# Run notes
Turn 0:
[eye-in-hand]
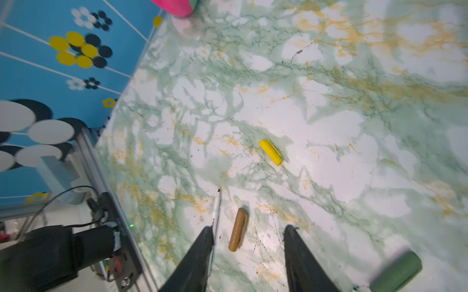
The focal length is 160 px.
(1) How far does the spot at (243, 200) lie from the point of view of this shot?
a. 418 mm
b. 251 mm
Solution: b.
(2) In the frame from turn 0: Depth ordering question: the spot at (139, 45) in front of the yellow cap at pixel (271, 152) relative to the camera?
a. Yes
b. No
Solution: b.
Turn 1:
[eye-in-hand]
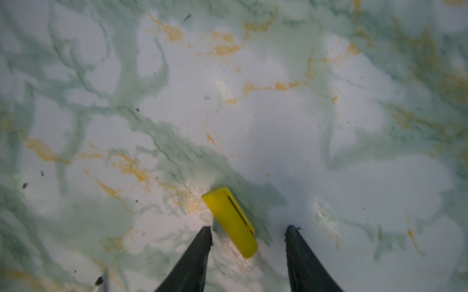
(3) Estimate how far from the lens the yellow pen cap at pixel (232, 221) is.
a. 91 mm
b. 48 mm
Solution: a.
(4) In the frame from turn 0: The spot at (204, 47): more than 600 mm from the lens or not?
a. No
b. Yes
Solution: a.
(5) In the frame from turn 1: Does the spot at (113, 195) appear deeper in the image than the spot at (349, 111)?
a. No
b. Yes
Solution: b.
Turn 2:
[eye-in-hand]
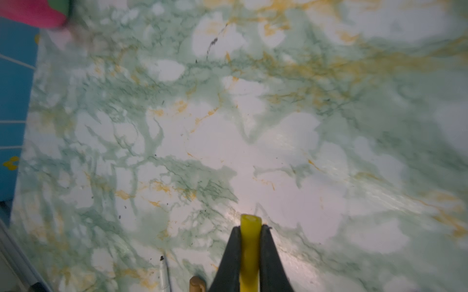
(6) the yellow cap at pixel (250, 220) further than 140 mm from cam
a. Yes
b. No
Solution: b.
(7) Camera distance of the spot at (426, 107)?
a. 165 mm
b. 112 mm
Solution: b.
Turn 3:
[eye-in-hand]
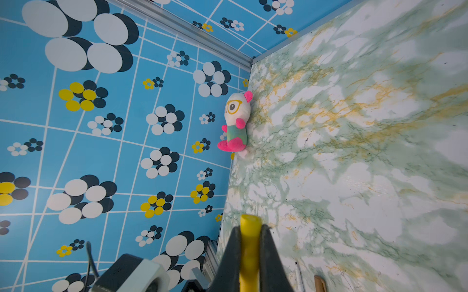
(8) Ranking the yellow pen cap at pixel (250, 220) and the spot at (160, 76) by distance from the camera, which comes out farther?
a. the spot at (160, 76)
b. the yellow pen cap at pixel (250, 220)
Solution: a.
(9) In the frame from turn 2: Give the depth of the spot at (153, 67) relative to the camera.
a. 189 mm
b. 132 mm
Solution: a.
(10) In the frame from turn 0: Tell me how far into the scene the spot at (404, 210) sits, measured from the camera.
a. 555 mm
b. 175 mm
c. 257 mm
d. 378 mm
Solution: b.
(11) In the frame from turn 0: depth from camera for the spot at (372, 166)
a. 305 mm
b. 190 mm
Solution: b.
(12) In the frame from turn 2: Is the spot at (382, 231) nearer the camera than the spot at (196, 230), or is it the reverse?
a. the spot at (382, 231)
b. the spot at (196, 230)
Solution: a.
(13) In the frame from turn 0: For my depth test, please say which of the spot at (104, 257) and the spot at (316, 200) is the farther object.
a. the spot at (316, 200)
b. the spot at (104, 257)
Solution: b.
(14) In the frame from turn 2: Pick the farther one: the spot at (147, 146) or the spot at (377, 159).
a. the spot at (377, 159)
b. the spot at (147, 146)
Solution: b.
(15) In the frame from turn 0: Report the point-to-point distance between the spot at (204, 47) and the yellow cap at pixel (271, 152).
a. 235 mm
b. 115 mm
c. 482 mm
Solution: a.
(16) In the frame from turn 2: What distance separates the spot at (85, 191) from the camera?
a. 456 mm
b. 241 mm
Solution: b.
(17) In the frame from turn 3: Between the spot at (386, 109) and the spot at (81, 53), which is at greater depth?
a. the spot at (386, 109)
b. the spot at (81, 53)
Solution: b.
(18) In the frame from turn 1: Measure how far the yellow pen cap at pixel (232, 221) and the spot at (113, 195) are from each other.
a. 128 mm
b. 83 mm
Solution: b.
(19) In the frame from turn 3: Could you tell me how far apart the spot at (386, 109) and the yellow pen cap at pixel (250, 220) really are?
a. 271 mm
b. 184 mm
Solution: a.
